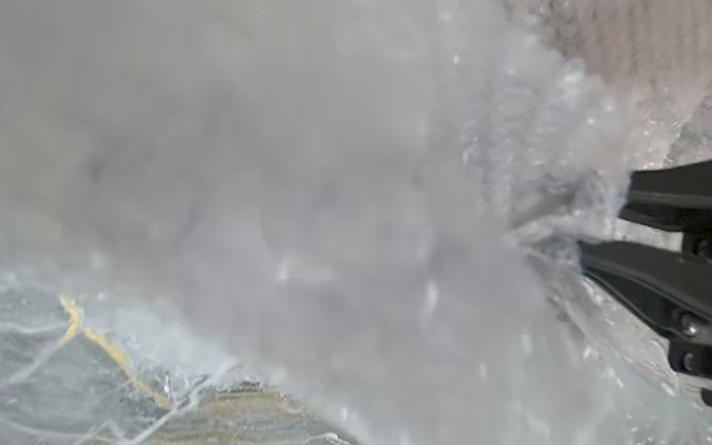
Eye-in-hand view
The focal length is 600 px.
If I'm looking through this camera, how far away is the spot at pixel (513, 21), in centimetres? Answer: Around 21.5 centimetres.
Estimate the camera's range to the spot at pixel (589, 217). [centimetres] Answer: Depth: 18.6 centimetres.
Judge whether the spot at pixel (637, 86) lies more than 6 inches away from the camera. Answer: Yes.
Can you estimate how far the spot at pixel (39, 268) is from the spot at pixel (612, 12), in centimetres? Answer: 22.3 centimetres
